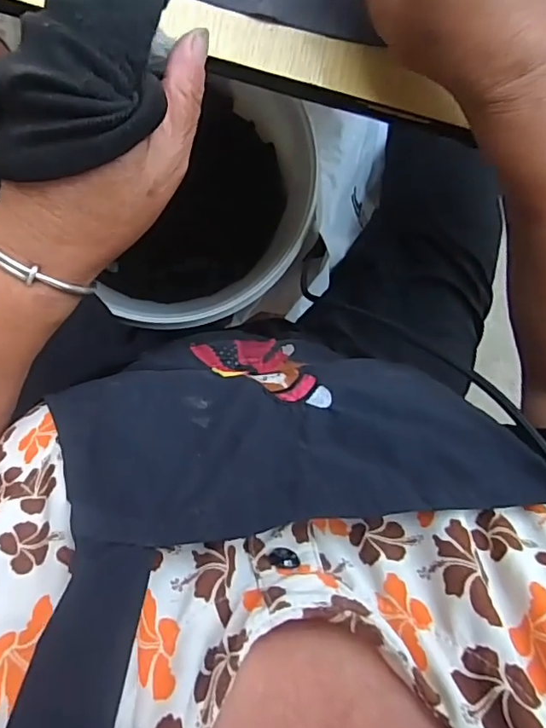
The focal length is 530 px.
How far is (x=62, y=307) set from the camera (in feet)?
0.75

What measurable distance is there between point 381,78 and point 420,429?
0.19 m

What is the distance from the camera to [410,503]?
0.23 meters

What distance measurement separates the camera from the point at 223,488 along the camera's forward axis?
0.22m

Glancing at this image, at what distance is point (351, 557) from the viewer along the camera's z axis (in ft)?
0.76

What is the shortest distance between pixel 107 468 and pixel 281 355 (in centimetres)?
15.8

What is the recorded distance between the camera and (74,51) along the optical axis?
0.543ft

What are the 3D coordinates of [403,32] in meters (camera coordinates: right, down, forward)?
(0.060, -0.158, 0.243)

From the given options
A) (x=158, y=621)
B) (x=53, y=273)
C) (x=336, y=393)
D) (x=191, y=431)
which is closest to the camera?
(x=158, y=621)

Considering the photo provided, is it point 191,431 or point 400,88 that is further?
point 400,88

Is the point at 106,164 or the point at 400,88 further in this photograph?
the point at 400,88

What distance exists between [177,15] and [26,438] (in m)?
0.23

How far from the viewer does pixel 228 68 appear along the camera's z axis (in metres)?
0.27

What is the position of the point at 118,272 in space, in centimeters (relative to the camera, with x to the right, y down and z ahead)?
(-17.9, -10.7, 57.8)

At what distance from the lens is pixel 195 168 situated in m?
0.56

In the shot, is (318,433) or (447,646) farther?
(318,433)

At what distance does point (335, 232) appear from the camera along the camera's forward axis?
1.767 feet

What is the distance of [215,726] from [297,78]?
28.6cm

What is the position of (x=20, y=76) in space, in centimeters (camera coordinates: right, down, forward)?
(-8.9, -10.1, 16.5)

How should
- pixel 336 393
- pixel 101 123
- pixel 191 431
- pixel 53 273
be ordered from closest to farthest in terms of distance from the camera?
pixel 101 123, pixel 53 273, pixel 191 431, pixel 336 393

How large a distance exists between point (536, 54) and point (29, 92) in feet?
0.70

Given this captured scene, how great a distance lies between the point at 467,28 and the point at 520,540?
213 mm

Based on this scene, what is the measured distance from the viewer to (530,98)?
0.787 feet
